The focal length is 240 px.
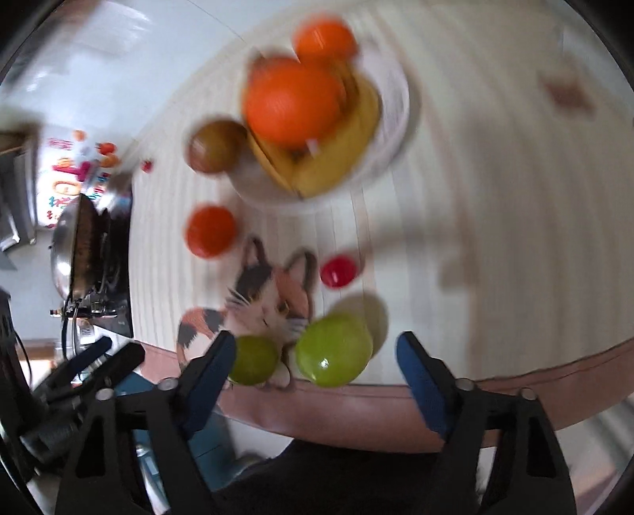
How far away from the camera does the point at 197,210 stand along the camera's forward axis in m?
0.244

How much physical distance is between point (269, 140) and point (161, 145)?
0.432 meters

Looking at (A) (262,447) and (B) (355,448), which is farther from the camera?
(A) (262,447)

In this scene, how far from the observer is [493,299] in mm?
151

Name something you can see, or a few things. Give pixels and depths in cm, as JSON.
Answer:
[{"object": "plate", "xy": [398, 115], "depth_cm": 16.5}]

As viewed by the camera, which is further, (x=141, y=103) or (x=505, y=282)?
(x=141, y=103)

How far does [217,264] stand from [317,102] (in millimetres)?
223

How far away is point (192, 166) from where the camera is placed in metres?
0.206

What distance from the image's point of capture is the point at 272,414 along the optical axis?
0.243 meters

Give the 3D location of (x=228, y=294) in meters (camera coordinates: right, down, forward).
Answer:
(-0.104, 0.030, 0.280)

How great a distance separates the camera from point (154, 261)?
15.23 inches

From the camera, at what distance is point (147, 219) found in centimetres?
41.5

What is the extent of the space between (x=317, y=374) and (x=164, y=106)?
56.1 centimetres

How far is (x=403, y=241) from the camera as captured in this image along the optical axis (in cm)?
18.8

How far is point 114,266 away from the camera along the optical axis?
478 millimetres

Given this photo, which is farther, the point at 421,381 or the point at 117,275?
the point at 117,275

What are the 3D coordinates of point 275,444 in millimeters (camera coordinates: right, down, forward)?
(-220, 988, 1109)

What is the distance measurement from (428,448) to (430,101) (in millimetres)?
325
